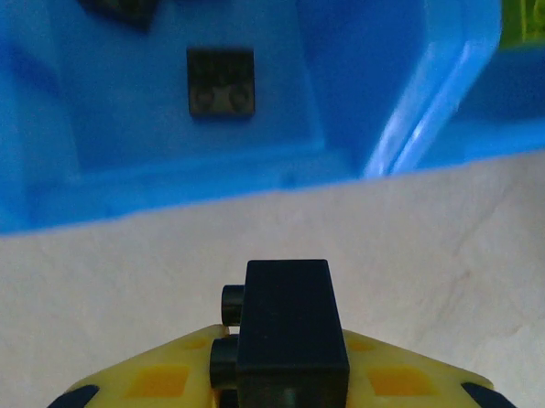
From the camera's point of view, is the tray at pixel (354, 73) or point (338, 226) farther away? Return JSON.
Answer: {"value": "point (338, 226)"}
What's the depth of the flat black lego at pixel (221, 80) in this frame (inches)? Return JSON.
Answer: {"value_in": 6.8}
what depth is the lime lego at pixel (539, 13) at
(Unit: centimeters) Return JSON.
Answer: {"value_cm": 19.3}
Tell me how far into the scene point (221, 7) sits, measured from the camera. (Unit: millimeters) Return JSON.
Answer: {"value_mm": 188}
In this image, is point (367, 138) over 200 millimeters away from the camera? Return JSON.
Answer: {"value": false}
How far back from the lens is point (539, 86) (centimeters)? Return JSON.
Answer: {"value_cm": 21.8}
